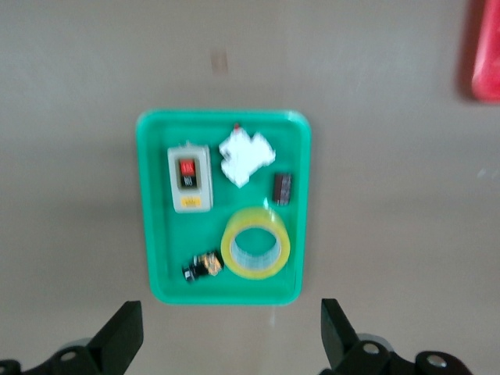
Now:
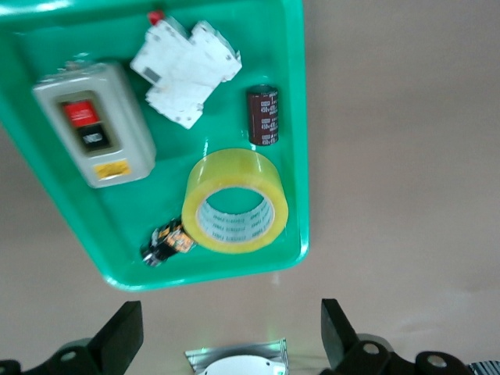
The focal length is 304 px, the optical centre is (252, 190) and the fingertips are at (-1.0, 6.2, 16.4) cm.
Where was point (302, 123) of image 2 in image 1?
[305, 195]
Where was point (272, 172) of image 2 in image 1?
[282, 224]
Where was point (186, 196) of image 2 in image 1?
[227, 228]
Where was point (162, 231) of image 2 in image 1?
[200, 256]
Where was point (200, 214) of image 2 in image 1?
[232, 244]
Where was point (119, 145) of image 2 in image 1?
[200, 188]
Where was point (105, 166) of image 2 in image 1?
[188, 199]
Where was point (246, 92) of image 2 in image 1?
[274, 174]
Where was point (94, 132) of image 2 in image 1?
[189, 179]
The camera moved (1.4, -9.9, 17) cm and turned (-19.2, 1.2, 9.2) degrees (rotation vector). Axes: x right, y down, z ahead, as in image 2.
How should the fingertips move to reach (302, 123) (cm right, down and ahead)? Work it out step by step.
Match in image 1: (305, 195)
Lens distortion: small
Corrected for the turn = (305, 195) rotated by (19.2, -1.2, -9.2) degrees = (293, 82)
Disparity in y = 82 − 123 = -41 px
Pixels from centre = 82 − 190 = -108 px
Depth = (focal length × move down − pixels from centre × move ahead) ÷ disparity = (304 × (-9.9) − (-108) × 17) ÷ (-41) = (-3009.6 − (-1836)) ÷ (-41) = -1173.6 ÷ (-41) = 28.6 cm
Right of the camera = (x − centre x) × depth ÷ focal length = (302 − 252) × 28.6 ÷ 304 = 4.7 cm
Down from the camera = (y − centre y) × depth ÷ focal length = (123 − 190) × 28.6 ÷ 304 = -6.3 cm
From the fingertips = (right, down, depth) − fingertips = (4.7, -6.3, 28.6) − (-1.0, 6.2, 16.4) = (5.7, -12.5, 12.2) cm
Would closing now pinch that exact spot? no
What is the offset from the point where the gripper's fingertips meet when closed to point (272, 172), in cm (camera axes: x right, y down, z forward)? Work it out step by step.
Match in image 1: (282, 224)
Lens distortion: small
Corrected for the turn = (282, 224) rotated by (19.2, -1.2, -9.2) degrees = (273, 116)
Disparity in y = 116 − 172 = -56 px
Pixels from centre = 116 − 190 = -74 px
Depth = (focal length × move down − pixels from centre × move ahead) ÷ disparity = (304 × (-9.9) − (-74) × 17) ÷ (-56) = (-3009.6 − (-1258)) ÷ (-56) = -1751.6 ÷ (-56) = 31.3 cm
Right of the camera = (x − centre x) × depth ÷ focal length = (272 − 252) × 31.3 ÷ 304 = 2.1 cm
Down from the camera = (y − centre y) × depth ÷ focal length = (172 − 190) × 31.3 ÷ 304 = -1.9 cm
From the fingertips = (right, down, depth) − fingertips = (2.1, -1.9, 31.3) − (-1.0, 6.2, 16.4) = (3.1, -8.1, 14.9) cm
Would closing now pinch that exact spot? no
